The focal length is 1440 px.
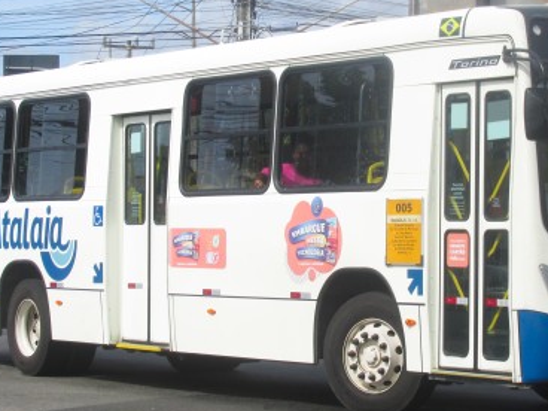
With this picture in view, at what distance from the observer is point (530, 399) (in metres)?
13.5

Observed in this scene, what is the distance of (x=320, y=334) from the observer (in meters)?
12.2

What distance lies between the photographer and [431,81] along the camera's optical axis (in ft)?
36.9

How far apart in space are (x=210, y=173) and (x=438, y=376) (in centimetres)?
366

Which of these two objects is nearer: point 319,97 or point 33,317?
point 319,97

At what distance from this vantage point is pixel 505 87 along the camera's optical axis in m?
10.6

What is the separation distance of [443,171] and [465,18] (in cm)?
120

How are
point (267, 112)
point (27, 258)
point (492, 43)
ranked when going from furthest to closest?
1. point (27, 258)
2. point (267, 112)
3. point (492, 43)

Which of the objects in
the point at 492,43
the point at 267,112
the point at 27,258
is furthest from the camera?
the point at 27,258

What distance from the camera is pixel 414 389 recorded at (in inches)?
444

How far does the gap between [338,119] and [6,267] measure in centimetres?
599

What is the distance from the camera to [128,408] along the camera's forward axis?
1290 centimetres

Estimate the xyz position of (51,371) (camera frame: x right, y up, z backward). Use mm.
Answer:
(-2481, -1852, -16174)

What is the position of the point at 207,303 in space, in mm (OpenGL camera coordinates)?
(-620, -914, -13527)

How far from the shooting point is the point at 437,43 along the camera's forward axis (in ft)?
37.0

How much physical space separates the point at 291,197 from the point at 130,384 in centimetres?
368

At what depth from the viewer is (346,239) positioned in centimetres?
1190

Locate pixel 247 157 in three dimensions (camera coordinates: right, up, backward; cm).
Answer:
(-24, 44, -1316)

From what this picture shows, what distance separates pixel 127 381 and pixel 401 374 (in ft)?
16.2

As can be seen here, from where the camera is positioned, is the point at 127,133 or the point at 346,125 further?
the point at 127,133

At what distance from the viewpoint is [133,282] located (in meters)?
14.7

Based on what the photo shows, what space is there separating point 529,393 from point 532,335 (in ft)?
13.4
